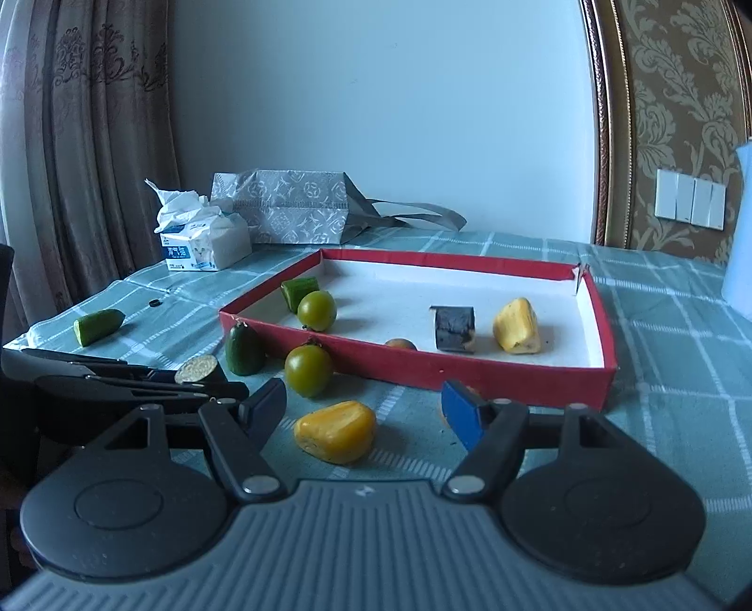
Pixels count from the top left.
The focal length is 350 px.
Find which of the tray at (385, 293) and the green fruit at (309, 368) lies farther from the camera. The tray.
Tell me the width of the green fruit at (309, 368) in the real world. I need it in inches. Approx. 1.3 in.
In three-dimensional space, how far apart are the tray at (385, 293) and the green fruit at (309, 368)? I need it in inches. Approx. 6.6 in.
